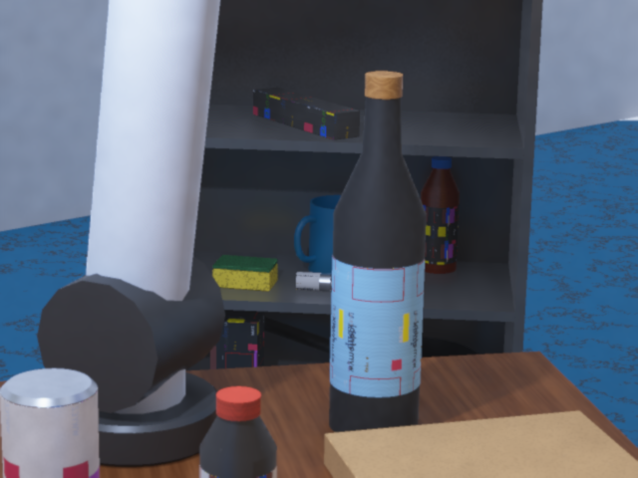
The segment joining the surface at (385, 310) and the bottle at pixel (238, 438) has a length of 0.26 m.
Of the two, the bottle at pixel (238, 438) and the surface at (147, 339), the one nearest the camera is the bottle at pixel (238, 438).
The surface at (179, 169) is at a depth of 1.22 m.
The camera is separated from the surface at (3, 275) by 3.97 m.
From the camera's viewpoint, the closer of the surface at (385, 310) and the surface at (34, 368) is the surface at (385, 310).
